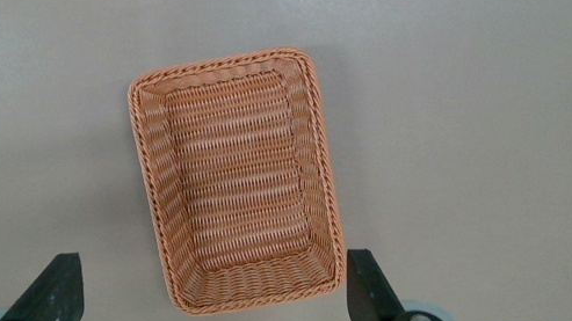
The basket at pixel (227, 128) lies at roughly 63.1 centimeters from the camera.
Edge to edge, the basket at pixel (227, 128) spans 23.8 centimeters.
